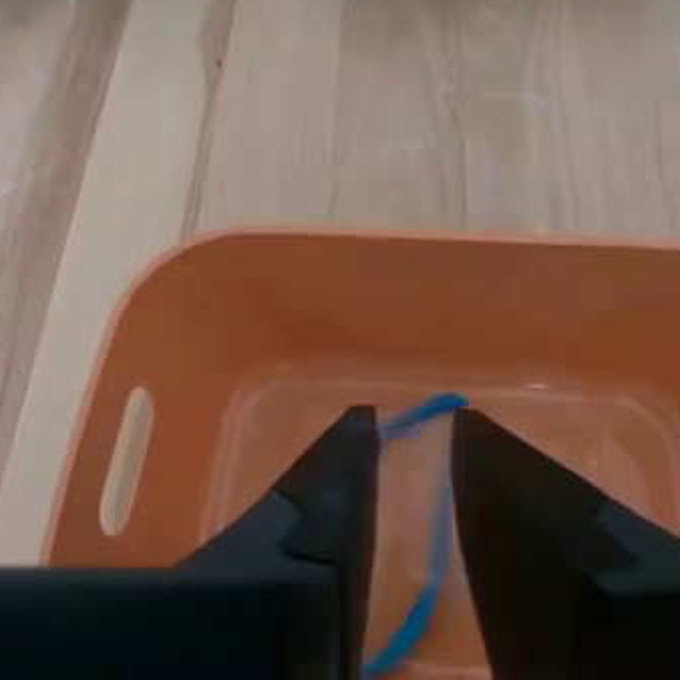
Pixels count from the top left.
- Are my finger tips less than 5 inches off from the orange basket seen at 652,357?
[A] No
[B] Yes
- [B]
